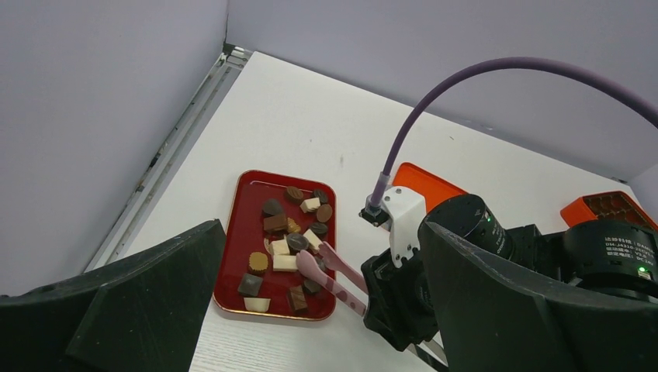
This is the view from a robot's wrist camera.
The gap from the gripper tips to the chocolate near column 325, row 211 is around 0.412m.
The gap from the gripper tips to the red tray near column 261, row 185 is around 0.442m.
